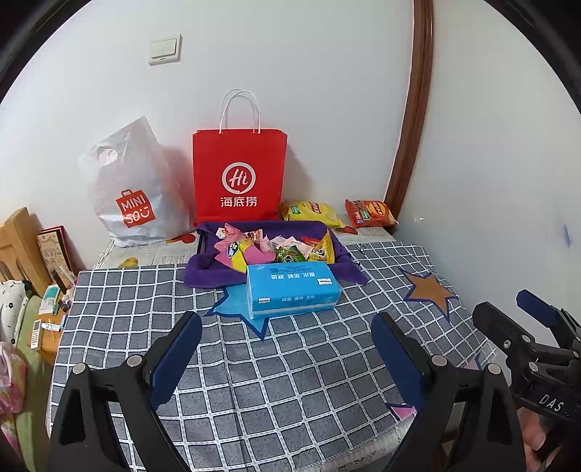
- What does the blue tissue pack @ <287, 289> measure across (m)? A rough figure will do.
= 0.09
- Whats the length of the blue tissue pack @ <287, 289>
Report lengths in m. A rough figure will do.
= 0.16
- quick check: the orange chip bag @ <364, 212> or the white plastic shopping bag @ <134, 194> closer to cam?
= white plastic shopping bag
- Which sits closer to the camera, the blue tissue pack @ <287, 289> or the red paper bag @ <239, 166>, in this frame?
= blue tissue pack
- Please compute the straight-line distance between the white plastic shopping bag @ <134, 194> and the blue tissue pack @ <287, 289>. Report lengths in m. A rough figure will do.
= 0.41
